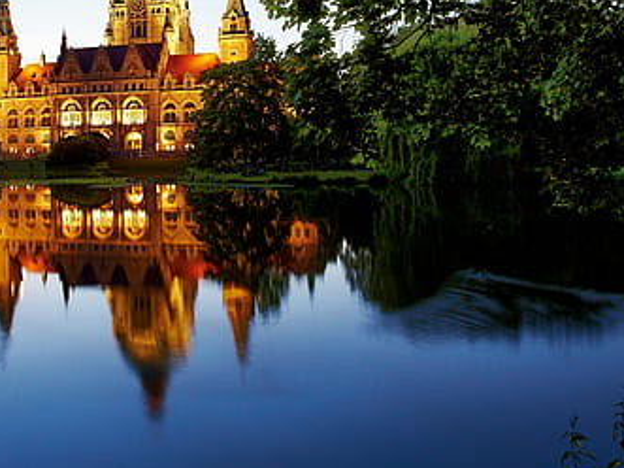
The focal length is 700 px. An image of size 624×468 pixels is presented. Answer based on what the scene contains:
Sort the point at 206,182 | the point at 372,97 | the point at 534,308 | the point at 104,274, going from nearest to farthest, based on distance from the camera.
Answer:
1. the point at 372,97
2. the point at 534,308
3. the point at 104,274
4. the point at 206,182

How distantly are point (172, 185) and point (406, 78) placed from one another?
6323 cm

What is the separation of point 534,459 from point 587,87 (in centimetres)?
703

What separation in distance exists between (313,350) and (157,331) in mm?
4191

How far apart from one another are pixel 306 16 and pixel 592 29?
232 cm

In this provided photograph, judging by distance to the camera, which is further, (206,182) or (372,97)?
(206,182)

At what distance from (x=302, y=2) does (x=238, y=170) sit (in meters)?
62.6

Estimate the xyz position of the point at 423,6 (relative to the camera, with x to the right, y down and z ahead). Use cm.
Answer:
(79, -164, 495)

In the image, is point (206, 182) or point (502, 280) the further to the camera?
point (206, 182)

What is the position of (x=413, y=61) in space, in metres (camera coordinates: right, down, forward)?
(0.78, -1.35, 5.39)

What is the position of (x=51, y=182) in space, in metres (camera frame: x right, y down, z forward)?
(-29.44, -5.94, 76.89)

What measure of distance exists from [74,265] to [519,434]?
1916cm

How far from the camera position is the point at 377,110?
545 cm

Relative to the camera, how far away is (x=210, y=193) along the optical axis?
5560cm

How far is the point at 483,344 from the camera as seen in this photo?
17.1 m

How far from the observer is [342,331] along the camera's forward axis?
18.4 metres

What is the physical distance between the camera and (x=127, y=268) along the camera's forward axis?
1022 inches

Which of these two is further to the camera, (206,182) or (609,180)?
(206,182)

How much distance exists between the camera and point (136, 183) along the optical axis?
234 ft

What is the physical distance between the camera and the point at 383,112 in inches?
215

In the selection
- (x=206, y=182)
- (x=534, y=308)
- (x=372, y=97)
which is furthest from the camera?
(x=206, y=182)

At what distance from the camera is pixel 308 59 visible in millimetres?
5370

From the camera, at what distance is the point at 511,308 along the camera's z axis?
65.7ft
